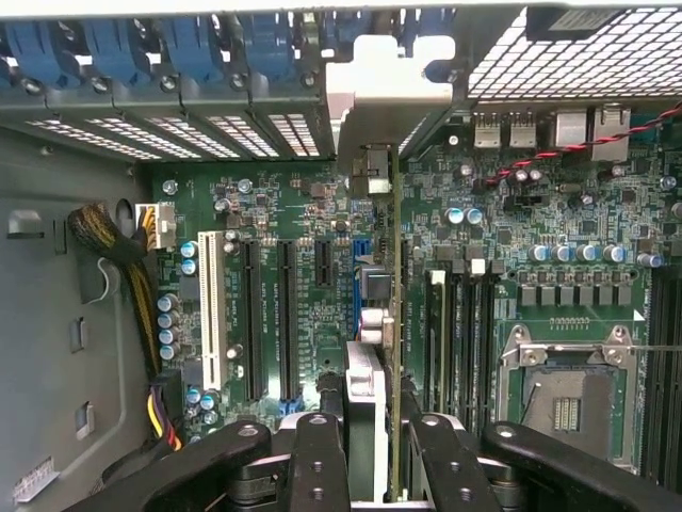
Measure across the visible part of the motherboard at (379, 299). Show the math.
Real size ≈ 27.2 cm
Opposite edges: (160, 299), (652, 299)
Size in pixels = 652 - 160 = 492 px
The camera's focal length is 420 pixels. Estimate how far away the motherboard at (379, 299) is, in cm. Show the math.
Depth = focal length × real size / size in pixels = 420 × 27.2 / 492 = 23.2 cm
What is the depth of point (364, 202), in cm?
22.9
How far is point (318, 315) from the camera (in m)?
0.235
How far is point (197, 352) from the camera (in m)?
0.238
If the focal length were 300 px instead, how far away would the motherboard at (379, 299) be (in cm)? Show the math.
Depth = focal length × real size / size in pixels = 300 × 27.2 / 492 = 16.6 cm
